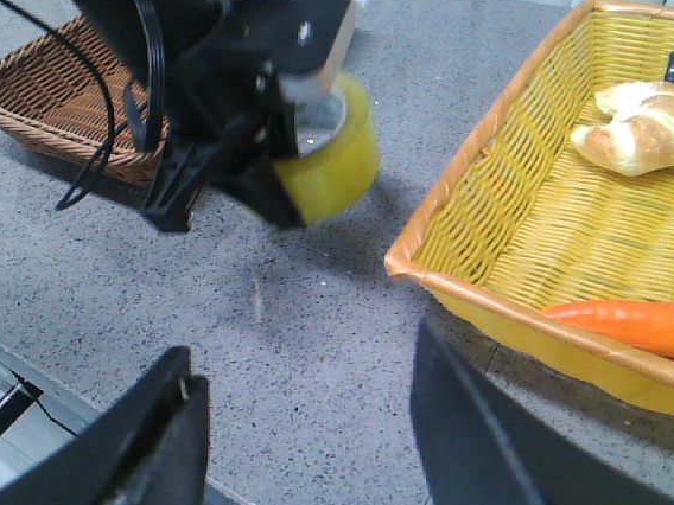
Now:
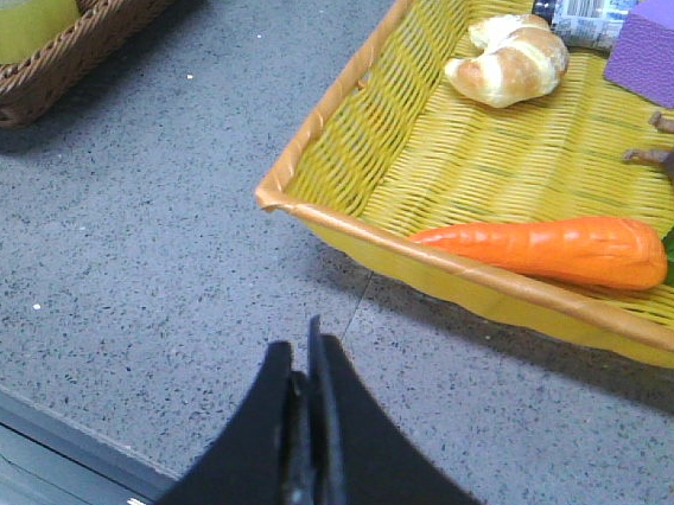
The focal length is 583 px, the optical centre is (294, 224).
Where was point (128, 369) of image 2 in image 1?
[254, 425]
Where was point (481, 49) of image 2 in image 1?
[609, 115]
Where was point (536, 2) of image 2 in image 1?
[670, 68]
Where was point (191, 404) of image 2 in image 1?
[314, 467]
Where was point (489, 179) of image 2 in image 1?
[623, 251]
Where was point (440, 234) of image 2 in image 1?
[575, 309]
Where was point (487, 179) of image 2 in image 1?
[620, 251]
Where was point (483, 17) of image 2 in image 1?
[610, 82]
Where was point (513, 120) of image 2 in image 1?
[646, 189]
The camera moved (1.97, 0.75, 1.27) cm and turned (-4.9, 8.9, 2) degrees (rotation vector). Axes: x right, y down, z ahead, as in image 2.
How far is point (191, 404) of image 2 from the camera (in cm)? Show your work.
Match in image 1: (314, 467)
Lens distortion: small
Without the rotation = (314, 467) rotated by (4.9, -8.9, -2) degrees = (231, 412)
Parallax in x = 231 - 191 = 40 px
Pixels from centre = 231 - 294 = -63 px
Depth = (focal length · move right - pixels from centre · move ahead) / parallax = (583 · 1.97 - (-63) · 1.27) / 40 = (1148.51 - (-80.01)) / 40 = 1228.52 / 40 = 30.7 cm
